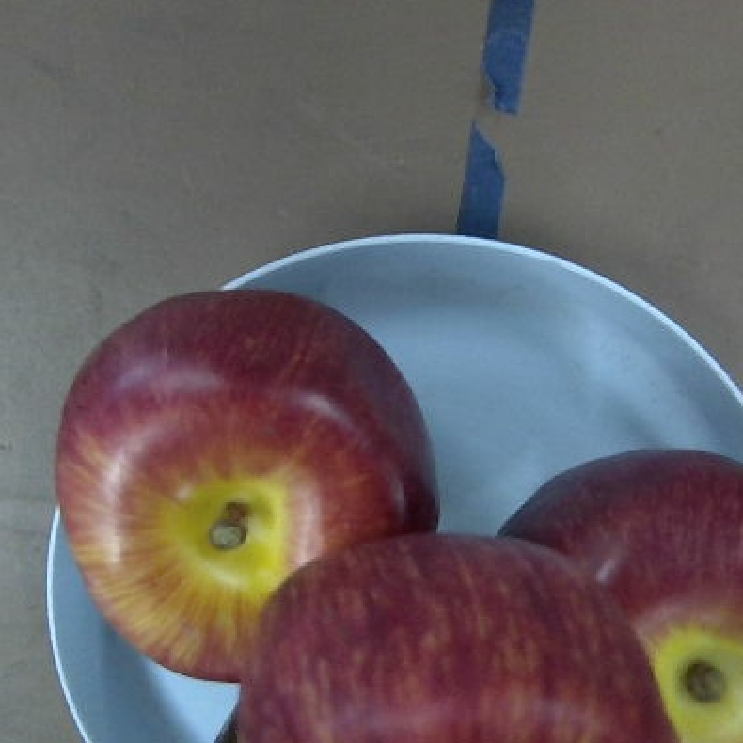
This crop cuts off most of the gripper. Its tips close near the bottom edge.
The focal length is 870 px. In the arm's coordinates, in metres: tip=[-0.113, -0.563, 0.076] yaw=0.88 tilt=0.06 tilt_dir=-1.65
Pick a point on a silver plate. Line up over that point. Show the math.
Silver plate: at (540, 367)
Spot straight below the gripper: (423, 606)
Gap right in the picture ≈ 0.029 m
Gap up in the picture ≈ 0.063 m
Picture right, in the arm's axes = (cos(yaw), sin(yaw)) = (cos(0.88), sin(0.88)) = (0.637, 0.771)
Picture up, in the arm's axes = (-sin(yaw), cos(yaw)) = (-0.771, 0.637)
Move = gap right × picture right + gap up × picture up = 0.029 × (0.637, 0.771) + 0.063 × (-0.771, 0.637) = (-0.030, 0.062) m
New position = tip + move = (-0.113, -0.563) + (-0.030, 0.062) = (-0.143, -0.501) m
Length of the move = √((-0.030)² + 0.062²) = 0.069 m
Already lined up (within 0.02 m)? 0.069 ≥ 0.02, so no
